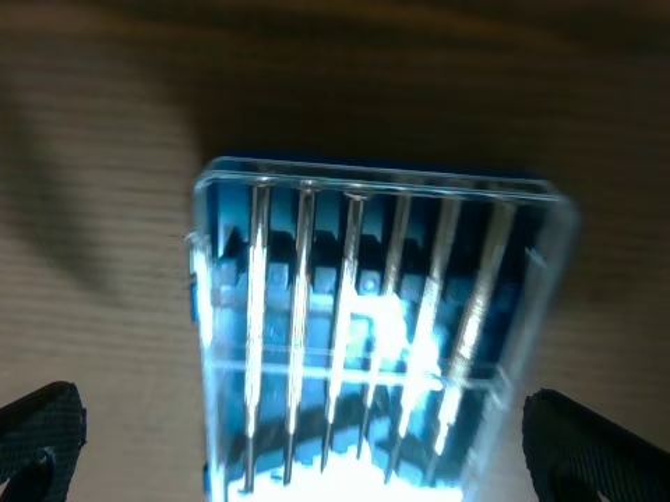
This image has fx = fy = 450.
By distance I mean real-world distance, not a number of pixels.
How far is pixel (376, 147) to pixel (31, 293)? -> 9.2 cm.
At what distance from the camera does pixel (476, 371) appear? -> 11.6 cm.
Is the separation between pixel (412, 149) and the camera under 6 cm? Reply YES or NO. -> NO.
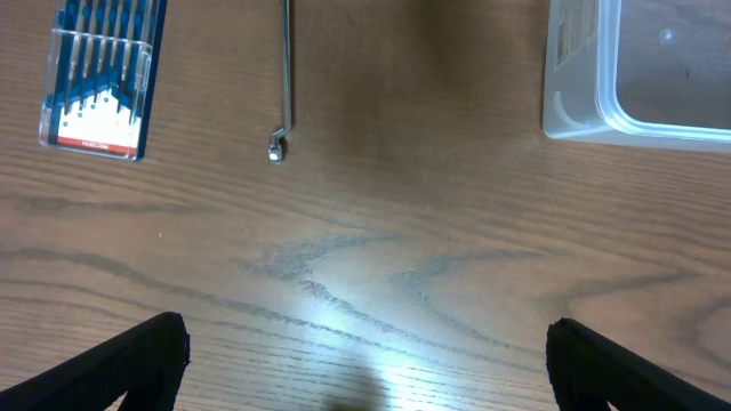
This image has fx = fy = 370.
How far is pixel (206, 226) to pixel (211, 372)? -> 11.3 cm.
At what distance from the camera does pixel (611, 301) appear? -> 27.3 cm.
Is the separation between pixel (218, 199) and the camera under 39 cm? Reply YES or NO. -> YES.
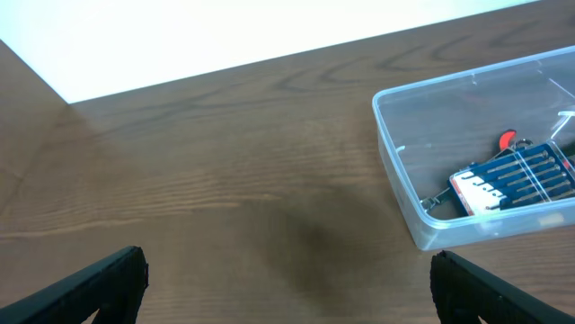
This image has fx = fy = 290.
How far is pixel (301, 218) to pixel (3, 233)? -> 50.7 cm.
At what distance from the camera does pixel (301, 218) appear? -> 39.0 cm.
Is the separation between pixel (323, 247) and the camera under 20 cm? Reply YES or NO. -> NO.
